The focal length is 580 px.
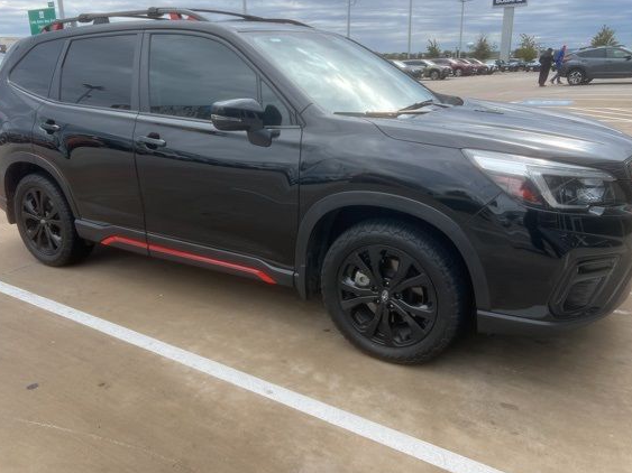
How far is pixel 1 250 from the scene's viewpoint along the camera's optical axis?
512 centimetres

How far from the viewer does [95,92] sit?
4.00m

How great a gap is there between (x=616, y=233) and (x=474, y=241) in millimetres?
622

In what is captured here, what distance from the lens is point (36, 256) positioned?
473cm

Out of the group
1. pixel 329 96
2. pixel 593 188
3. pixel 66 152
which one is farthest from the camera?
pixel 66 152

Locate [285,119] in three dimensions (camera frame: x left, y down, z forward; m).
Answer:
(0.17, -0.64, 3.16)

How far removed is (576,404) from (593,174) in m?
1.11

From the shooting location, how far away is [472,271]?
2.75m

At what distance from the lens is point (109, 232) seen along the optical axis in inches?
162

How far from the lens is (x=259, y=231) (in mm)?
3335

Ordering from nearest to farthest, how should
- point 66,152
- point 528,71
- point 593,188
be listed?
point 593,188
point 66,152
point 528,71

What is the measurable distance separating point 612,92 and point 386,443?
2036 centimetres

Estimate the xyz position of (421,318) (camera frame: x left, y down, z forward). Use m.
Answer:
(-0.54, 0.43, 3.02)

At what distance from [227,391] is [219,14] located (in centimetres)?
251

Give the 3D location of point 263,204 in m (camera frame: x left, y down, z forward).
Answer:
(0.30, -0.18, 3.25)

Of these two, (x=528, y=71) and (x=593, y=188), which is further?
(x=528, y=71)

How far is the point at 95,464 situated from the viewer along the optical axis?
8.02ft

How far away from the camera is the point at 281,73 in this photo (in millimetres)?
3213

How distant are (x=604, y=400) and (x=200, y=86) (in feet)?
9.15

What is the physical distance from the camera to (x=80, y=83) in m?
4.11

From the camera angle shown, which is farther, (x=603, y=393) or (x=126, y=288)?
(x=126, y=288)

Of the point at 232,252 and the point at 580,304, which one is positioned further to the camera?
the point at 232,252

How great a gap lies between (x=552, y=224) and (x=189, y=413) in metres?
1.88
